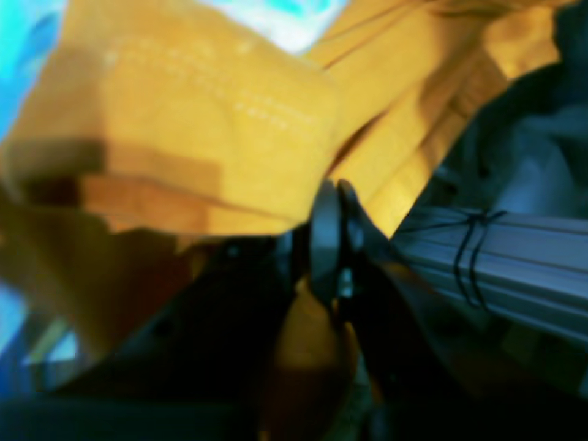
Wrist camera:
<question>Q: distance between the point at (389, 55) and the point at (574, 332)? In inches, please. Number only.</question>
<answer>7.7</answer>
<question>Q: distance between the point at (587, 84) and the point at (538, 34)? In inches, please. Number only.</question>
<answer>59.6</answer>
<question>Q: distance between the point at (10, 336) and the point at (583, 149)? In inches, please. Number only.</question>
<answer>45.9</answer>
<question>Report the depth value at the point at (583, 149). In inches, please. Number only.</question>
<answer>33.2</answer>
<question>Which one's nearer, the point at (574, 332) or the point at (30, 341)?</question>
<answer>point at (30, 341)</answer>
